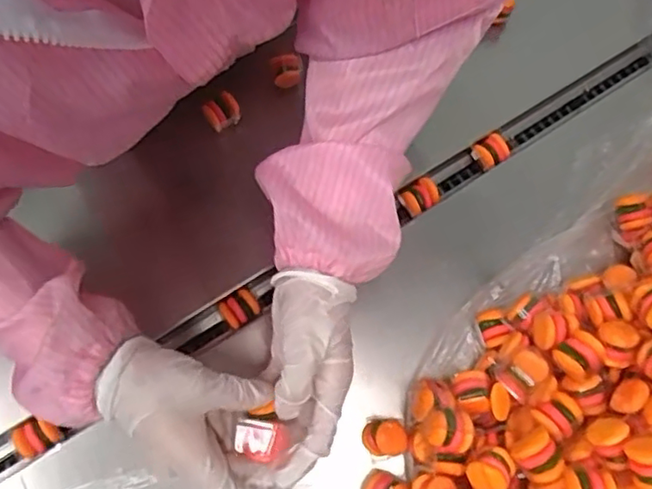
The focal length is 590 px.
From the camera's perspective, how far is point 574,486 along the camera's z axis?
1.332 ft

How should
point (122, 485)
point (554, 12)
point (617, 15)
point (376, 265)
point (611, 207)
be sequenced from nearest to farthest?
point (376, 265) < point (122, 485) < point (611, 207) < point (617, 15) < point (554, 12)

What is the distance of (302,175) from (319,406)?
15.0cm

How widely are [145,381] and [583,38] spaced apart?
69.2 centimetres

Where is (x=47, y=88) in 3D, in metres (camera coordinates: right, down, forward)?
(-0.146, -0.082, 0.310)

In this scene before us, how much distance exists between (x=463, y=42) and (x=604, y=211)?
25.8 cm

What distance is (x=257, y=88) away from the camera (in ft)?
1.992

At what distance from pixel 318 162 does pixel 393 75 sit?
7.4cm

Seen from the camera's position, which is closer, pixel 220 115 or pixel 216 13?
pixel 216 13

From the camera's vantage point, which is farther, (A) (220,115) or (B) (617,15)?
(B) (617,15)

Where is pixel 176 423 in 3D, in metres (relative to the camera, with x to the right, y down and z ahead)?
(-0.088, 0.105, 0.346)

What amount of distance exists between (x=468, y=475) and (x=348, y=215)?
0.212m

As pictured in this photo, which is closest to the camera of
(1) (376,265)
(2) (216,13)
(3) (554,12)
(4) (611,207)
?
(2) (216,13)

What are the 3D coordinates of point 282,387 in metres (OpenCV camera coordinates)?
(-0.027, 0.090, 0.371)

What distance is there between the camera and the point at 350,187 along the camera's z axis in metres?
0.387

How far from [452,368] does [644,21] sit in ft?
1.528

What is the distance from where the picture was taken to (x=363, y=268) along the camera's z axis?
384 mm

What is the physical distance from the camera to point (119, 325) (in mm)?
366

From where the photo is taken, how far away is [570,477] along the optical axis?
0.409 m

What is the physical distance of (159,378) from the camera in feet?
1.155

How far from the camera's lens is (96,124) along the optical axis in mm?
358

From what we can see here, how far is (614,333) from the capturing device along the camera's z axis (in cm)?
45.3
